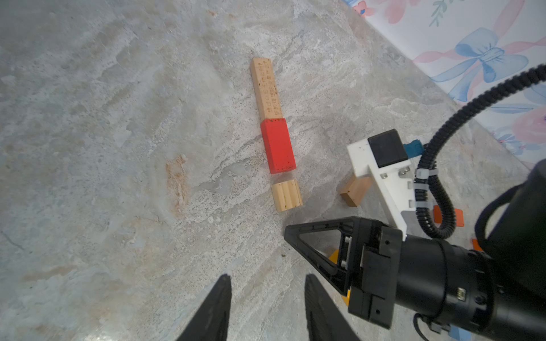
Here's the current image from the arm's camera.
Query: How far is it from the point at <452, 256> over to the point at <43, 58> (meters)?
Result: 0.370 m
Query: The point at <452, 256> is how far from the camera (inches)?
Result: 5.8 in
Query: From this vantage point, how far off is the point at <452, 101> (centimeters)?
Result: 43.9 cm
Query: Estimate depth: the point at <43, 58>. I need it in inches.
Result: 6.5 in
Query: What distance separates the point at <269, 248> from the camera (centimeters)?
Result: 21.0 cm
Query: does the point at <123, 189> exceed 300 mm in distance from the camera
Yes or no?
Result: no
